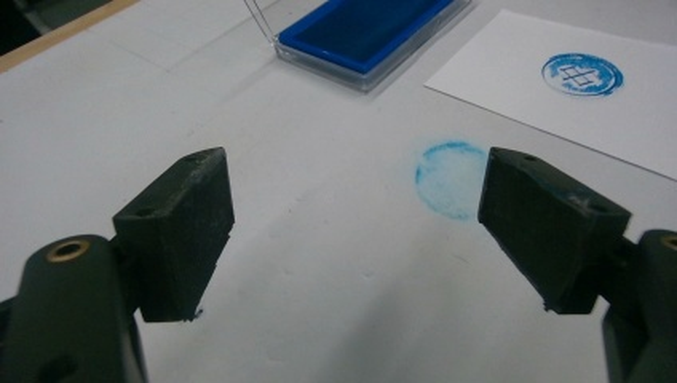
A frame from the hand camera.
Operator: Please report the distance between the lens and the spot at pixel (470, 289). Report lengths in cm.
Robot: 14 cm
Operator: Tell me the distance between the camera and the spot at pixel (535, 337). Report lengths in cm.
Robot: 13 cm
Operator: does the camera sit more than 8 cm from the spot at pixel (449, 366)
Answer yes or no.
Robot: yes
